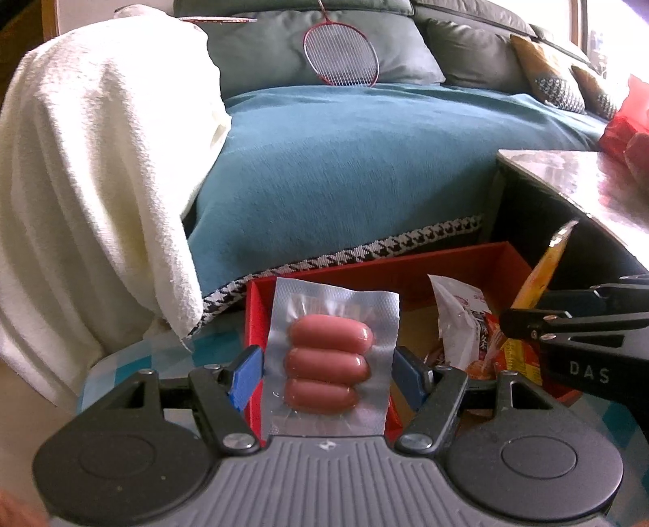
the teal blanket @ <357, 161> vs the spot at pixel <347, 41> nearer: The teal blanket @ <357, 161>
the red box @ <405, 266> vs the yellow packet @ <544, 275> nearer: The yellow packet
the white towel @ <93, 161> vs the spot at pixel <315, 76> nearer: The white towel @ <93, 161>
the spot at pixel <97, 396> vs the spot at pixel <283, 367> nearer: The spot at pixel <283, 367>
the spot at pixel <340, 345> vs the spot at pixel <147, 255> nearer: The spot at pixel <340, 345>
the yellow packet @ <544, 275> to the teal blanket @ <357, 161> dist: 19.8 cm
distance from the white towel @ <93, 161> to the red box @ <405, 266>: 29.2 cm
